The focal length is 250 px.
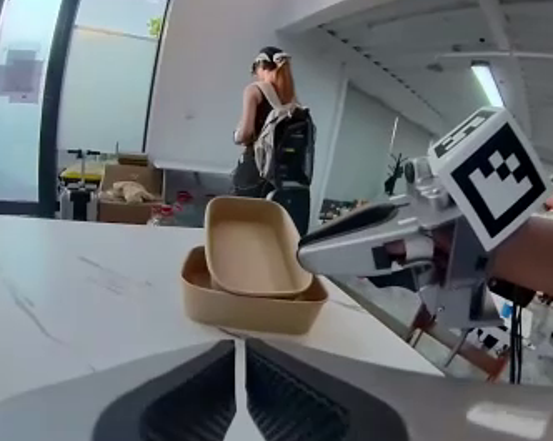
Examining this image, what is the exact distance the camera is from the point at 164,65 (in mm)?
2041

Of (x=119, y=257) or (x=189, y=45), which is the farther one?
(x=189, y=45)

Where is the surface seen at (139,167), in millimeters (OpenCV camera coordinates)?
(-1137, -455, 1881)

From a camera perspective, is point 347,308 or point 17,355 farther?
point 347,308

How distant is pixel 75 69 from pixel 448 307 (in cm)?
304.8

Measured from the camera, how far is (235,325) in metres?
0.247

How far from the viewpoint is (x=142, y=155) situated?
1.967 meters

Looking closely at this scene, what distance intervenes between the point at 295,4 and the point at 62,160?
2964 millimetres

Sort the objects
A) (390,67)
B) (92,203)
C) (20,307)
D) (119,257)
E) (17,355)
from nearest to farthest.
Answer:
1. (17,355)
2. (20,307)
3. (119,257)
4. (92,203)
5. (390,67)

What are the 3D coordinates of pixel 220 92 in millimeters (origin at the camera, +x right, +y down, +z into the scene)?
(-545, -1334, 2391)

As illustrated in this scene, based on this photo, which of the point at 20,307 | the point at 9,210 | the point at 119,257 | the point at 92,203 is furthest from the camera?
the point at 9,210

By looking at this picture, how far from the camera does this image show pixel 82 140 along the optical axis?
201.2 cm

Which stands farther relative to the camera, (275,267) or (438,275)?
(275,267)

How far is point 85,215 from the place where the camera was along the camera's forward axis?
1.349 m

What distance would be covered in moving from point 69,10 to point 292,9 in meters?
2.319

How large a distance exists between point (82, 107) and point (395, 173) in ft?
14.613

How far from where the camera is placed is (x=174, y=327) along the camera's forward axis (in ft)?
0.747

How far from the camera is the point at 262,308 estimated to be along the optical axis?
0.786ft

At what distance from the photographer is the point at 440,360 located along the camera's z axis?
1604mm

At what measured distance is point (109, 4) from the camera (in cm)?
172.3

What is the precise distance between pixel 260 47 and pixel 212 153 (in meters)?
1.316

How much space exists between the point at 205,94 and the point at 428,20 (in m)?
2.399

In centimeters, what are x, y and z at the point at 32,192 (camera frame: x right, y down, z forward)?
(-250.1, -30.3, 187.6)
